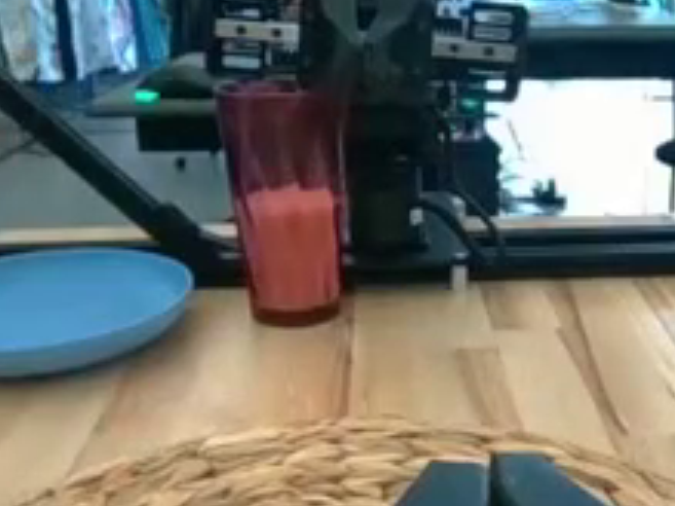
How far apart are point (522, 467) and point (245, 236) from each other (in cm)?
59.3

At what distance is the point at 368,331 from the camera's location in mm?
668

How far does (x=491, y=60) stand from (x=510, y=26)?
0.88 inches

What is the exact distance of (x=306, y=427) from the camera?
52.0 cm

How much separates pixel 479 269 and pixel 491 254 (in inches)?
0.67

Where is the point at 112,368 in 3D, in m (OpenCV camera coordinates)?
(-0.137, 0.072, 0.621)

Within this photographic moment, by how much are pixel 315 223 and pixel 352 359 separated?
0.100 metres

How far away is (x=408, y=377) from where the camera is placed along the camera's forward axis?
59.4 cm

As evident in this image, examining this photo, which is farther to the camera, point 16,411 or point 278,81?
point 278,81

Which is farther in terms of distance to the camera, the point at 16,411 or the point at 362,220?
the point at 362,220

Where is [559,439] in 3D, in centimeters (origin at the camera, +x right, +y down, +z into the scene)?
(11.6, 9.7, 50.7)

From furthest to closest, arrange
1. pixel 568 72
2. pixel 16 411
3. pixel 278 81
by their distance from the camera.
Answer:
pixel 568 72
pixel 278 81
pixel 16 411

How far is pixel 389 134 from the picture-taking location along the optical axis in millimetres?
735

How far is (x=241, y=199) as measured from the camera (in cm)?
67.8

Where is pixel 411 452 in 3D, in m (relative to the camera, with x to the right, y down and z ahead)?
(0.037, 0.098, 0.484)

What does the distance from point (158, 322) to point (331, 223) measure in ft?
0.437

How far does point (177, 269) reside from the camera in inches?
27.90

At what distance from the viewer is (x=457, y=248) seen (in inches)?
29.80

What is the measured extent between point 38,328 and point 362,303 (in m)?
0.221

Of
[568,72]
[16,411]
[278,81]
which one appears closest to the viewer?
[16,411]

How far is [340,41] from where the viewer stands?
0.565m

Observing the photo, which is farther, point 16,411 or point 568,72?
point 568,72

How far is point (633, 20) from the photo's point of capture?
129.3 cm
